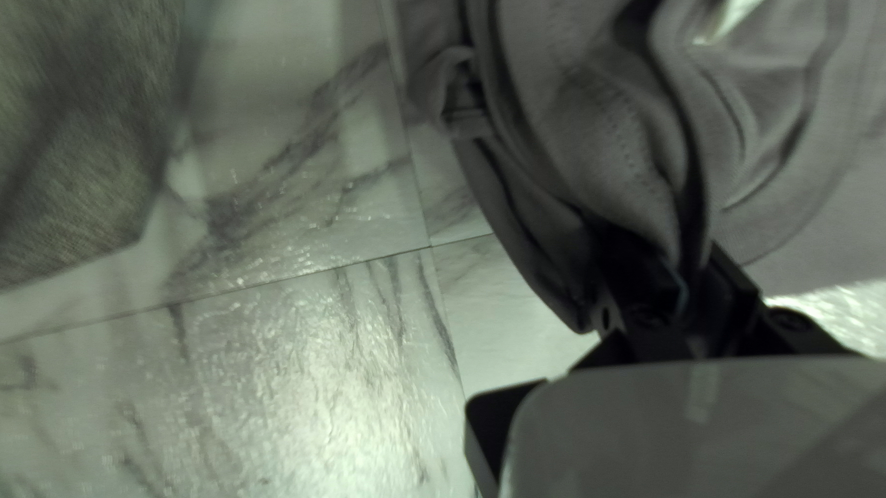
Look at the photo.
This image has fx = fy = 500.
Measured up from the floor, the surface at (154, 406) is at 0 mm.
